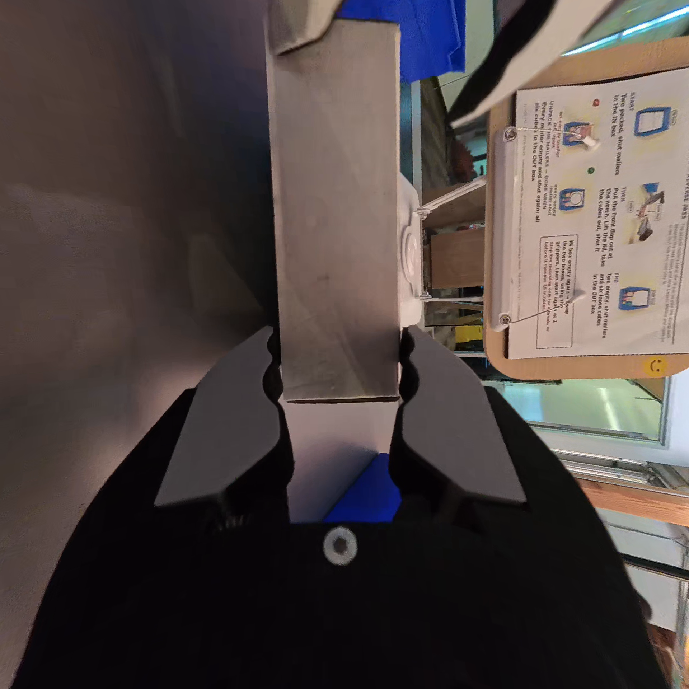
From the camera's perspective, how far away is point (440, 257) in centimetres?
292.8

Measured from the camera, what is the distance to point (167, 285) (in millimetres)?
135

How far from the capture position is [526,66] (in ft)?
0.411

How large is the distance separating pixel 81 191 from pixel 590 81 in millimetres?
447

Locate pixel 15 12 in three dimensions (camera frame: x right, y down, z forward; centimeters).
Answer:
(-10.4, -10.5, 9.1)

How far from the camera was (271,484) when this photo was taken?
0.072 metres

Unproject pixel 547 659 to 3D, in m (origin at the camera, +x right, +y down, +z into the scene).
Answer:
(0.027, 0.042, 0.039)

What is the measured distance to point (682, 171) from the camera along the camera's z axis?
0.962 ft

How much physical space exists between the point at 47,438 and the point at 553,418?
4.645 meters

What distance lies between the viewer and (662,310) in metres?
0.318

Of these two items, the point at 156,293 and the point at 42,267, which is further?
the point at 156,293

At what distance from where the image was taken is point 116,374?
118 millimetres

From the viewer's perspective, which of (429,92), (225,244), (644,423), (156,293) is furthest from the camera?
(429,92)

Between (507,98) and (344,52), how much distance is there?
0.296 m

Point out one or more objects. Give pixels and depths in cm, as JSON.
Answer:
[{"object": "printed instruction sheet", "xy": [596, 223], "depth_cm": 31.3}, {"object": "brown board", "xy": [496, 357], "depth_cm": 35.0}]

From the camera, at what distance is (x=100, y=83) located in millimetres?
111

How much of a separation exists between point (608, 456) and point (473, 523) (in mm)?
4729

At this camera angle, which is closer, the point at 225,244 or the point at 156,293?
the point at 156,293
